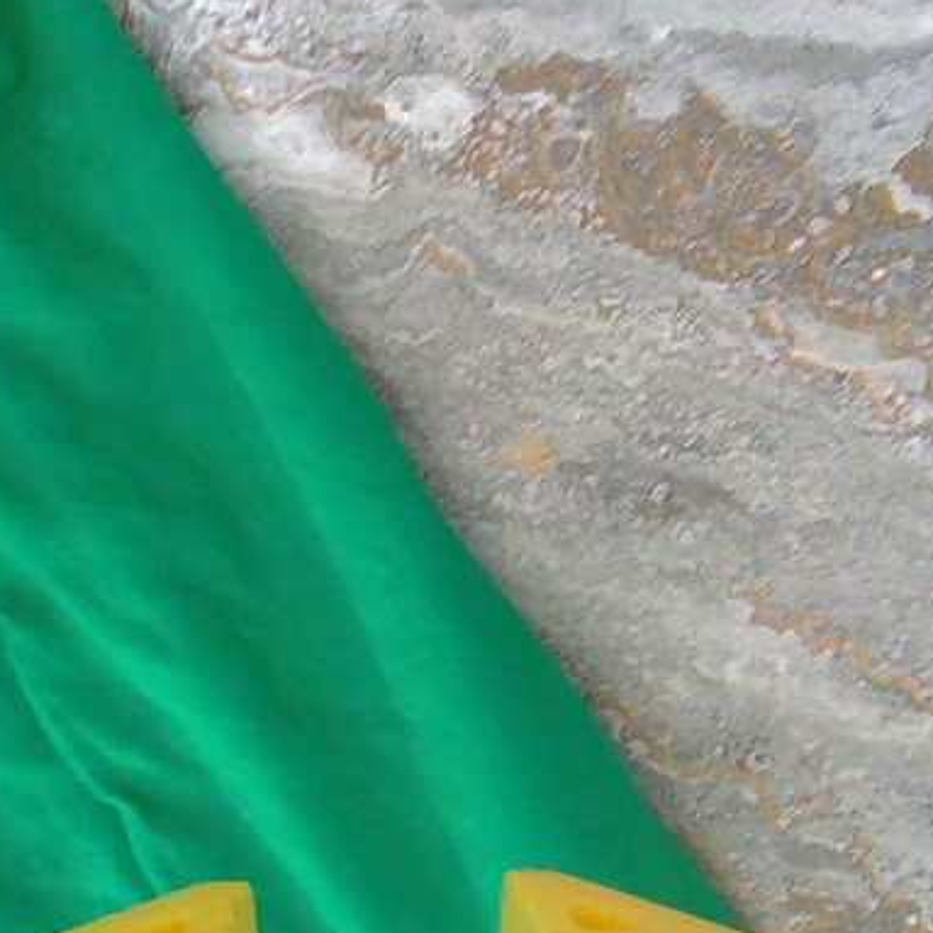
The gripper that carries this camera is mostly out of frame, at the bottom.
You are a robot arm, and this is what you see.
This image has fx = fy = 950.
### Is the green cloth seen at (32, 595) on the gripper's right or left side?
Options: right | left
left

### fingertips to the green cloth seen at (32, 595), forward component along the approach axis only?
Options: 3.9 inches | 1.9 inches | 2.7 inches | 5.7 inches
3.9 inches

